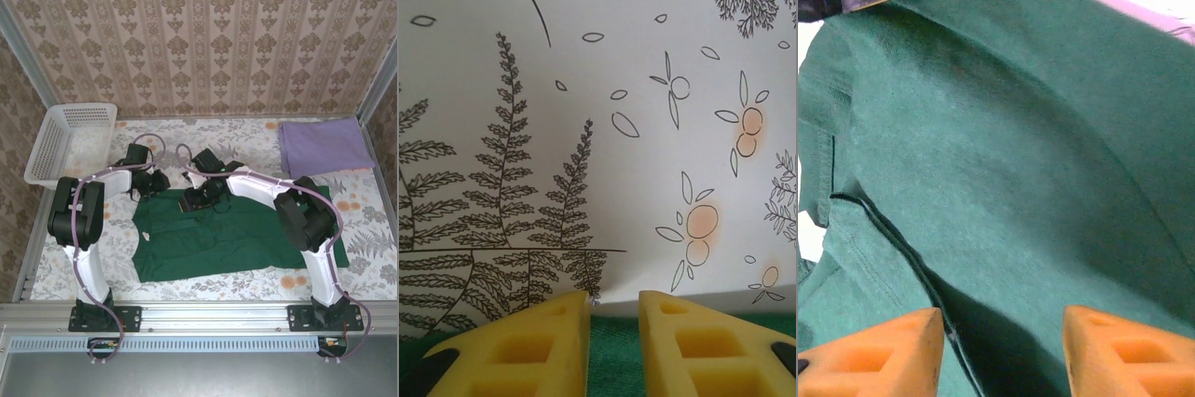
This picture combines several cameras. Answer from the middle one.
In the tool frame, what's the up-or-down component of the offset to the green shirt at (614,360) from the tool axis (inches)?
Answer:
Shift 0.7 in down to line up.
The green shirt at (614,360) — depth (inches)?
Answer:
I'd say 3.9 in.
